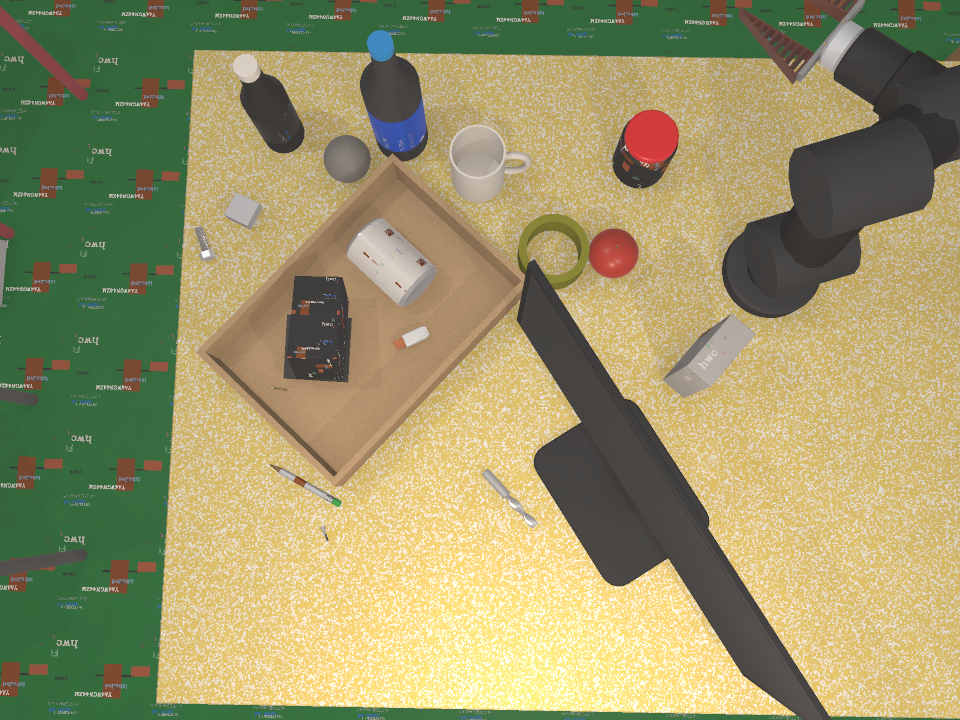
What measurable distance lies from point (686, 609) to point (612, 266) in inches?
18.94

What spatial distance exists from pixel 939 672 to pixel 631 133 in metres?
0.84

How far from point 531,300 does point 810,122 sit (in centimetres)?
61.4

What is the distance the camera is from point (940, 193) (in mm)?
1390

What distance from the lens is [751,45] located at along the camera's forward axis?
234.8 centimetres

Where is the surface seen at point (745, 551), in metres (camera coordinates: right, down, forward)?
(0.366, 0.264, 1.326)

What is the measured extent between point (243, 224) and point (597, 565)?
69.0 centimetres

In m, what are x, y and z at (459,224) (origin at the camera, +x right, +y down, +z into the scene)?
(-0.028, -0.186, 1.316)

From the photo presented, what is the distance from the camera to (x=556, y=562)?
52.18 inches

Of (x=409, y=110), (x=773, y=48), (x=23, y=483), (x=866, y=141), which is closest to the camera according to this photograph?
(x=866, y=141)

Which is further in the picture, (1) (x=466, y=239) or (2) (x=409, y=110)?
(1) (x=466, y=239)

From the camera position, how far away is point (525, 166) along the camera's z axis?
1.34m

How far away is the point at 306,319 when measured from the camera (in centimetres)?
125.6

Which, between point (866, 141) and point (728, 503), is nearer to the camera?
point (866, 141)

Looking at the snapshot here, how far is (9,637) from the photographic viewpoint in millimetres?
2175

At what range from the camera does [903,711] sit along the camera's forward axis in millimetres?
1298

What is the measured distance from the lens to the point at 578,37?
2.35 metres
